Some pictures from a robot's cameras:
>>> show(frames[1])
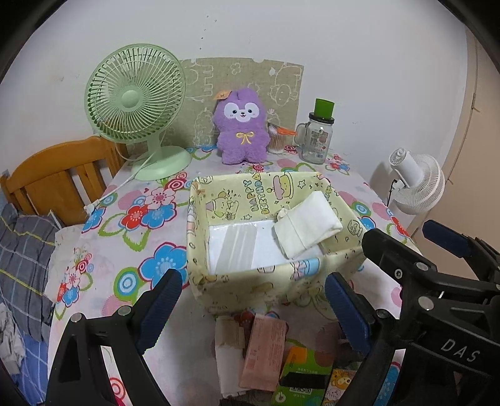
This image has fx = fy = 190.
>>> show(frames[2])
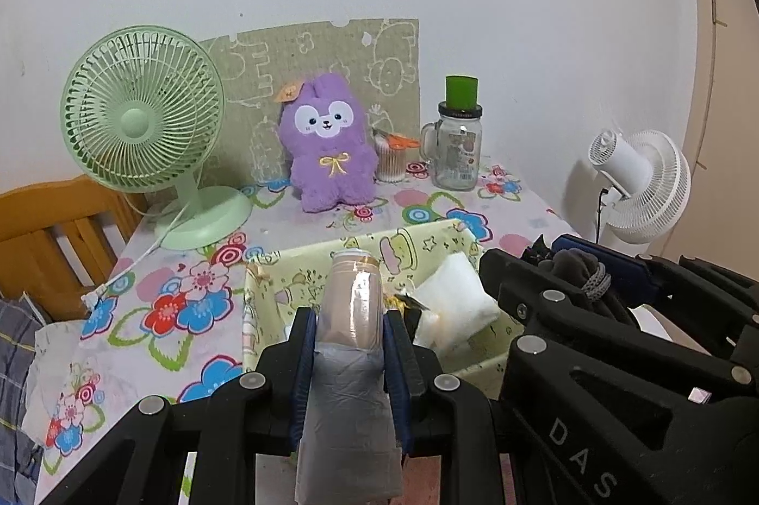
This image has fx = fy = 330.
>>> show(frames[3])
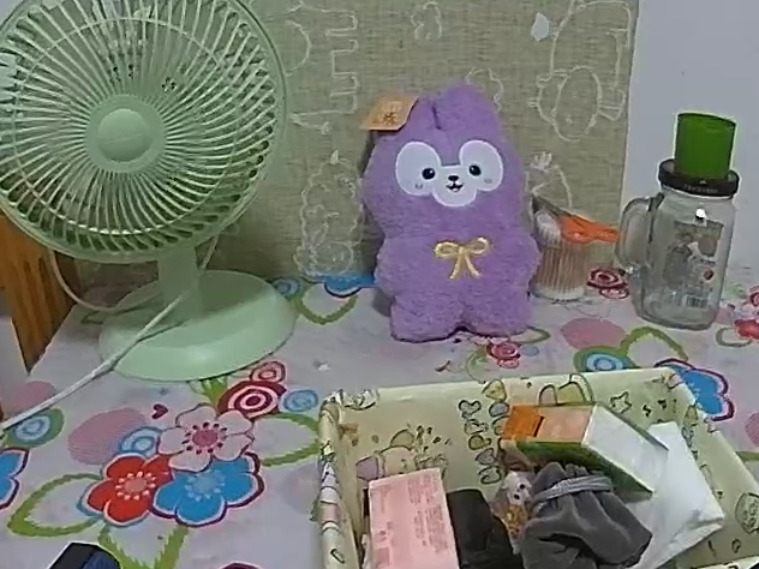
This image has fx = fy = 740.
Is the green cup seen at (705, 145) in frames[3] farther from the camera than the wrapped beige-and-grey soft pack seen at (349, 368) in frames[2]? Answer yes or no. yes
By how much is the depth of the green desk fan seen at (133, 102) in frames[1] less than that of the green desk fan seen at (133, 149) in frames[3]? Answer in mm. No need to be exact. 177 millimetres
